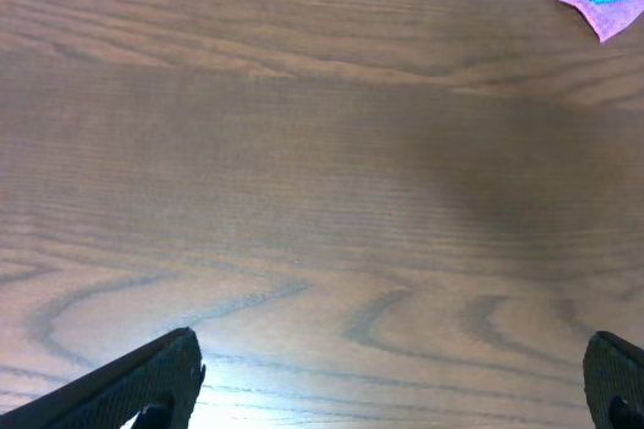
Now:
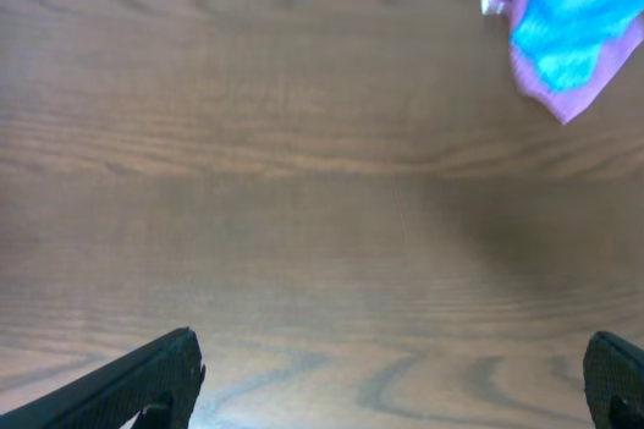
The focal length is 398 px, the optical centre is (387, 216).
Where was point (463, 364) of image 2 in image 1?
[462, 302]
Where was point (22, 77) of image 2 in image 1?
out of view
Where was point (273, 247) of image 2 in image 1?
[254, 158]
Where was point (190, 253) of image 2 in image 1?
[157, 158]
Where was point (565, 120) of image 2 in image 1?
[604, 36]
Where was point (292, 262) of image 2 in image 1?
[276, 176]
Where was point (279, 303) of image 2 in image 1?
[259, 222]
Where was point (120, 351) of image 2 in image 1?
[75, 263]
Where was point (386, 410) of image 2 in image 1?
[374, 344]
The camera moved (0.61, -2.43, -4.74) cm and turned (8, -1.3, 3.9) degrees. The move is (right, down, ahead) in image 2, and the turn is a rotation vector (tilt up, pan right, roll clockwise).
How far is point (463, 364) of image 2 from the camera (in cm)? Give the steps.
Match in image 1: (462, 302)
Lens distortion: small
With the camera's turn undone = (462, 302) rotated by (-8, 1.3, -3.9) degrees = (483, 357)
Shift in x = 483 - 463 = 20 px
Pixels from centre = 483 - 387 = 96 px
Depth = (focal length * move right - pixels from centre * move ahead) / shift = (398 * 0.61 - 96 * (-4.74)) / 20 = (242.78 - (-455.04)) / 20 = 697.82 / 20 = 34.9 cm
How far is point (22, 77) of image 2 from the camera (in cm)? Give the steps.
Match in image 1: out of view, so can't triangulate
Depth ~ 44.6 cm
